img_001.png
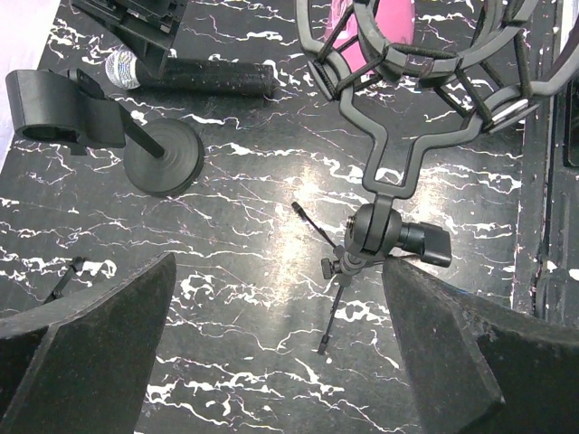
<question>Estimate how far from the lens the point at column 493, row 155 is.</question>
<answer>It's 44.3cm away.</answer>
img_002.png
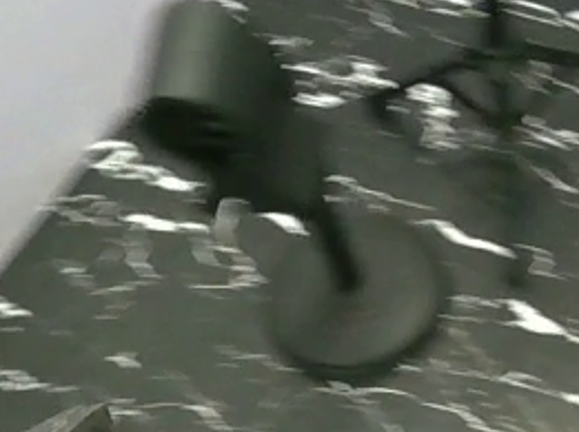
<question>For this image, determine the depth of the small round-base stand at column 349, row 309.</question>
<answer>Approximately 49.1cm.</answer>
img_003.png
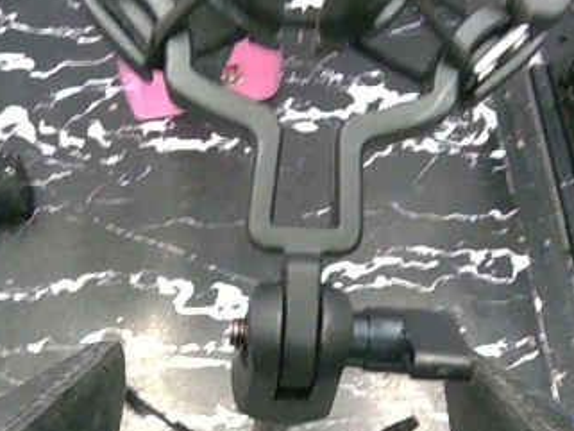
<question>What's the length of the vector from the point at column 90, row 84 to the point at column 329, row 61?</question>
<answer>roughly 17.5cm</answer>
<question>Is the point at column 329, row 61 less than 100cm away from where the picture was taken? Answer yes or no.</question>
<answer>yes</answer>
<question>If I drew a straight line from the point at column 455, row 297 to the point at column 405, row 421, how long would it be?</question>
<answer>Close to 8.9cm.</answer>
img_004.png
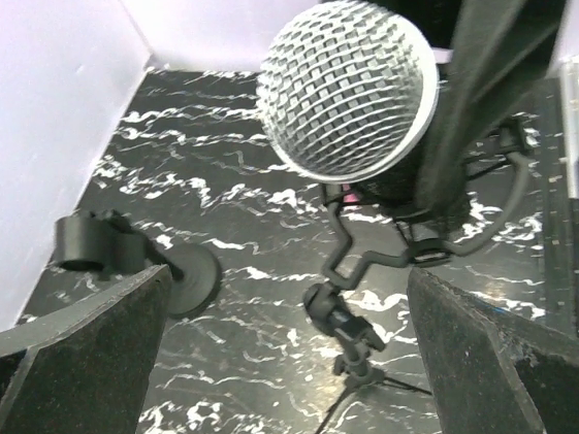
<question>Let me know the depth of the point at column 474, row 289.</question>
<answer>49.2cm.</answer>
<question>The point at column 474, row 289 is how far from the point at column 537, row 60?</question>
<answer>Estimated: 39.0cm.</answer>
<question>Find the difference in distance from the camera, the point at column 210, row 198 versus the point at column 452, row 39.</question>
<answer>Approximately 45.5cm.</answer>
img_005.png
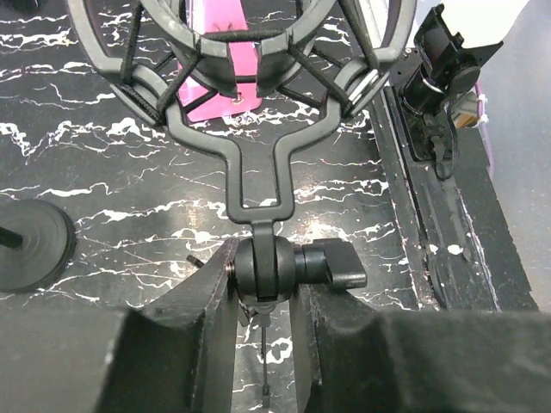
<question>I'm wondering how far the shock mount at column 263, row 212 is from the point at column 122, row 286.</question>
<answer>Roughly 33.7cm in a straight line.</answer>
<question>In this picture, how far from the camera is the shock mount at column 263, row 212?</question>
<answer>10.8cm.</answer>
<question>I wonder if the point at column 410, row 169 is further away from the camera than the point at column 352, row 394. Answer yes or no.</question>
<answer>yes</answer>
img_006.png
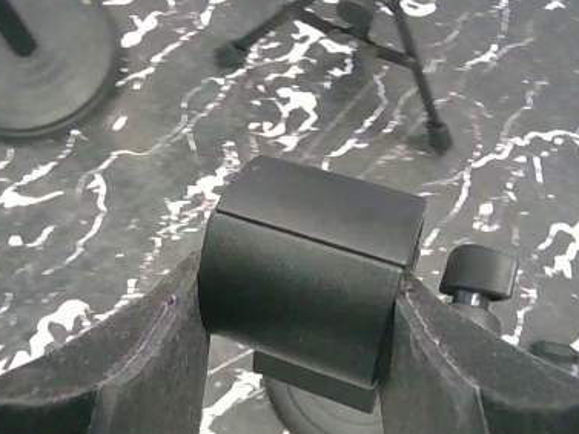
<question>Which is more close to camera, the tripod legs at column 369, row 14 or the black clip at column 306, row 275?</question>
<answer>The black clip is in front.</answer>
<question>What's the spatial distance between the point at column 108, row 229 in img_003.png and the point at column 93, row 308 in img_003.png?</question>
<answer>Just about 5.4cm.</answer>
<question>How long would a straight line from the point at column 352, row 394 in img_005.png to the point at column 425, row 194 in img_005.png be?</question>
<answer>About 46.2cm apart.</answer>
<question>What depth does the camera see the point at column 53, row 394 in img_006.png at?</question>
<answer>Maybe 6.8cm.</answer>
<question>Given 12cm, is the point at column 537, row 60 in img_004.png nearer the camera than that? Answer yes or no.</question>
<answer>no</answer>
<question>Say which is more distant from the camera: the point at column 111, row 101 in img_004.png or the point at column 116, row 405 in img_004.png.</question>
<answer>That's the point at column 111, row 101 in img_004.png.</answer>
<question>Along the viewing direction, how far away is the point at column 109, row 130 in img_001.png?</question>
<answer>The depth is 31.1cm.</answer>
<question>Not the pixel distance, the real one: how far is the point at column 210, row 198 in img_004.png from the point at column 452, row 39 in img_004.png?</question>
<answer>~49.8cm</answer>
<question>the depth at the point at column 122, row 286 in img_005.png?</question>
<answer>Roughly 38.7cm.</answer>
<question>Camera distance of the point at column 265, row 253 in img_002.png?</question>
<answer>Close to 55.4cm.</answer>
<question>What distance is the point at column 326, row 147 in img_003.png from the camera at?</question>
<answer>It's 49.9cm away.</answer>
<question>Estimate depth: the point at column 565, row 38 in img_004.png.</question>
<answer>Close to 60.9cm.</answer>
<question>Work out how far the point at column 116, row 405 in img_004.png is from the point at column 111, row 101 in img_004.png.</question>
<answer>approx 75.1cm</answer>
